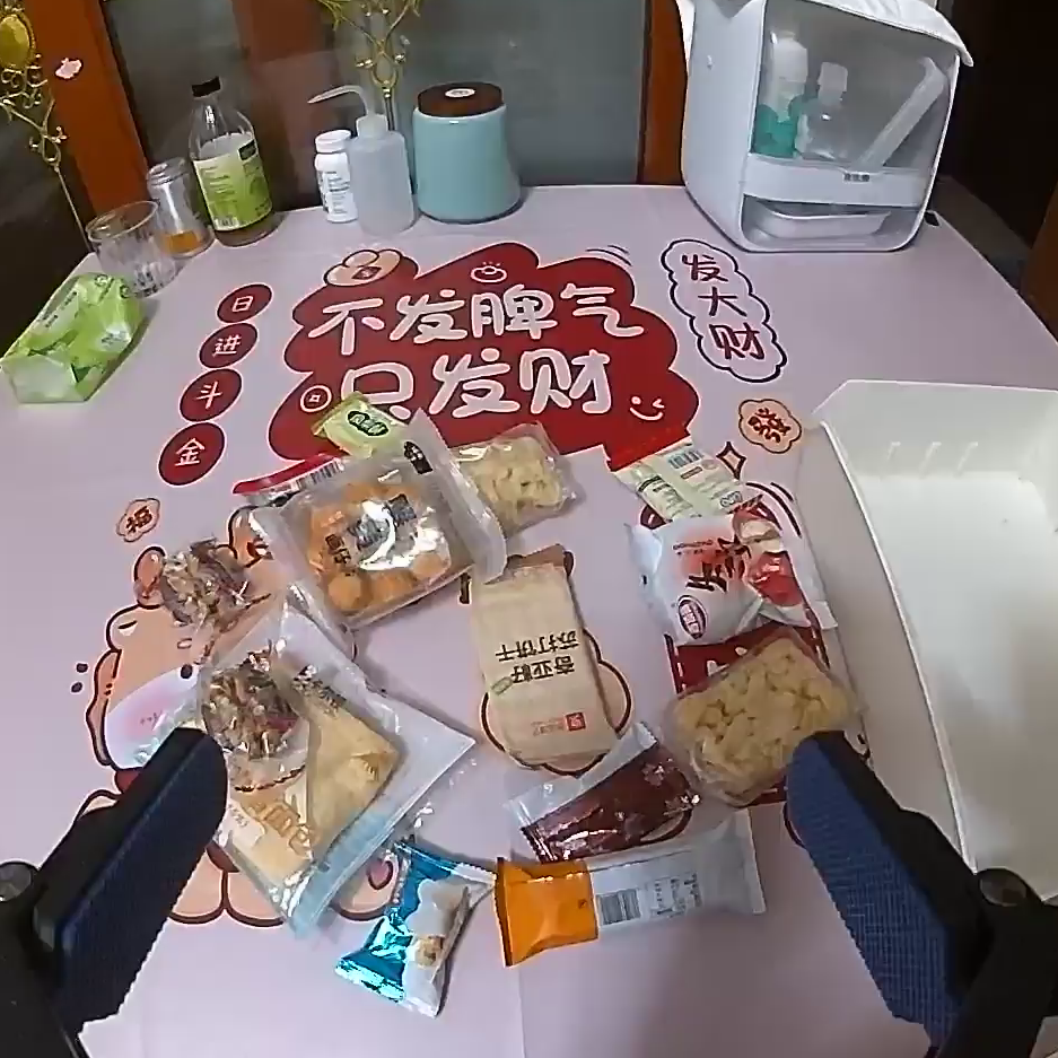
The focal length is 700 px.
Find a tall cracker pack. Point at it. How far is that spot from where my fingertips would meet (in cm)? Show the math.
Where the fingertips would meet: pixel (496, 724), depth: about 13.1 cm
Tall cracker pack: pixel (535, 663), depth: about 36.9 cm
Ahead = object depth - fingertip depth = 36.9 - 13.1 = 23.8 cm
Right of the fingertips: about 2.0 cm
Down from the fingertips: about 3.0 cm
Distance = sqrt(ahead^2 + right^2 + down^2) = sqrt(23.8^2 + 2.0^2 + 3.0^2) = 24.1 cm
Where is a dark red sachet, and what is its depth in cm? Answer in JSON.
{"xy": [605, 811], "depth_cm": 32.1}
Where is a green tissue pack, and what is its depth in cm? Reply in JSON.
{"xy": [76, 338], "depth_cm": 55.3}
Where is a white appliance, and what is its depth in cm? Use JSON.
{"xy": [814, 115], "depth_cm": 52.2}
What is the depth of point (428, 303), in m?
0.593
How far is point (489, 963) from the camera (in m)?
0.289
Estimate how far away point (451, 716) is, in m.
0.370
